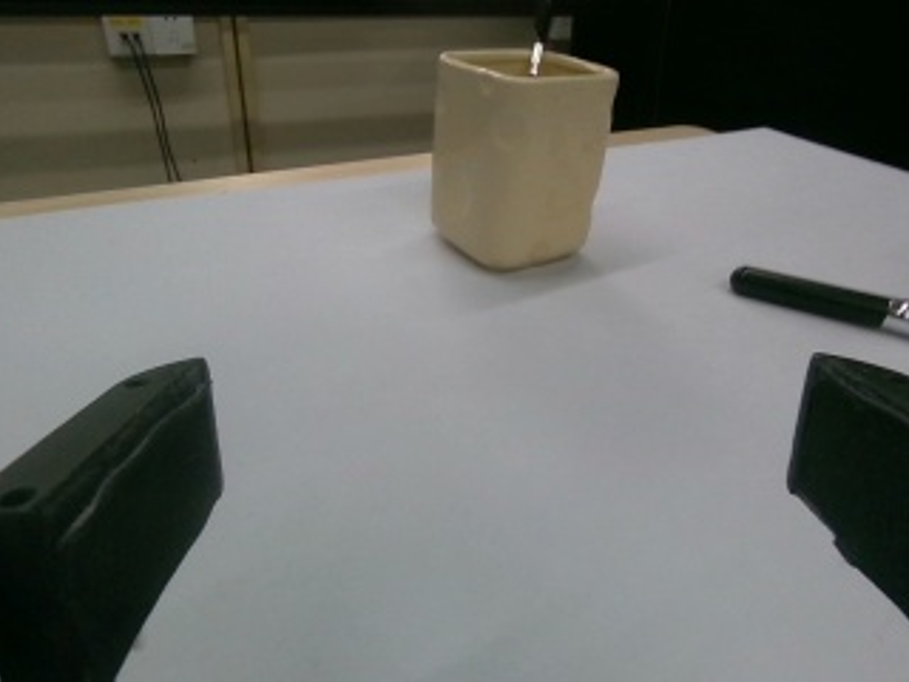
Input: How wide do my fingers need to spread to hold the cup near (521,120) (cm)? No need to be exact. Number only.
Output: 10
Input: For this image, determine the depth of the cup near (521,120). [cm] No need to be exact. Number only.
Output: 31
